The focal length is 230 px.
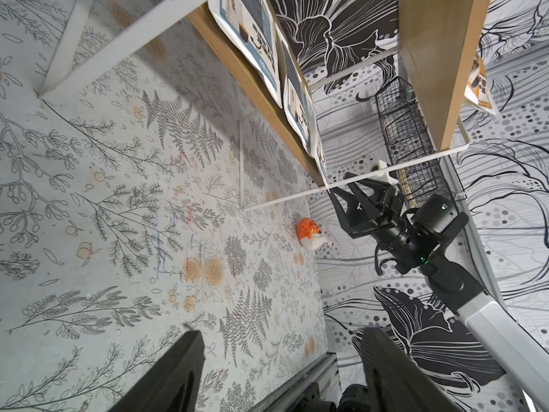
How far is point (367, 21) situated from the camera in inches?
23.18

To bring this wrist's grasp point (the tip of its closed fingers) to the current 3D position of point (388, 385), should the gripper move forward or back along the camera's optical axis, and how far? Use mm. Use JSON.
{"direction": "back", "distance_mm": 24}

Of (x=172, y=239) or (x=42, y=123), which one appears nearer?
(x=42, y=123)

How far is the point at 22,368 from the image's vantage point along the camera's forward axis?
0.159m

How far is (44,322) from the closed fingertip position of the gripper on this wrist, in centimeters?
19.1

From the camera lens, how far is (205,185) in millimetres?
363

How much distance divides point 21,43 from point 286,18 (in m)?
0.527

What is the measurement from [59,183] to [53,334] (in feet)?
0.369

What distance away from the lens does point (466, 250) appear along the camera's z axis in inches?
25.87

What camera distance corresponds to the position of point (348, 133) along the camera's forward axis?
915 mm

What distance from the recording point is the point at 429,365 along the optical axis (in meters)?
0.630

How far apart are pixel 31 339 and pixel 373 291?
0.775 m

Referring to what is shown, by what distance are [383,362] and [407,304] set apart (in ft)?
2.477

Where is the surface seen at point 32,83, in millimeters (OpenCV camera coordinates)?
(-205, -97, 201)

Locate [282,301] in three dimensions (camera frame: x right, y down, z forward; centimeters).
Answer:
(1.9, 19.4, 50.1)

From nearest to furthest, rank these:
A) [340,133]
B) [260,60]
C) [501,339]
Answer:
[260,60] → [501,339] → [340,133]

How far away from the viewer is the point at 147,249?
25.6 centimetres

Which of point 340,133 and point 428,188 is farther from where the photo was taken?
point 340,133

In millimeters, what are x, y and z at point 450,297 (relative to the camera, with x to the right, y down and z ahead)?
(277, 134, 358)

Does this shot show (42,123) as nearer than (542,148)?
Yes

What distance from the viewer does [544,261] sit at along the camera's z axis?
1.919ft

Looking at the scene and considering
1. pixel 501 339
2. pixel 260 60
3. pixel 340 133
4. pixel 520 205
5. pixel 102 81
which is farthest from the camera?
pixel 340 133

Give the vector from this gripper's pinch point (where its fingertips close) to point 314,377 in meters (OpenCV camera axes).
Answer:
(0.092, 0.324, 0.442)

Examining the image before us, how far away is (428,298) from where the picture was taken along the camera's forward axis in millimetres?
672

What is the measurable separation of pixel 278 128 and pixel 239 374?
32.1 centimetres

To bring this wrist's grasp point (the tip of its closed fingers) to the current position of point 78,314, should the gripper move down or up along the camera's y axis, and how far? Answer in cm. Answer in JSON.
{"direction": "down", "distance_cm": 3.2}

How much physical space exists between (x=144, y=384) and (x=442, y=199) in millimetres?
465
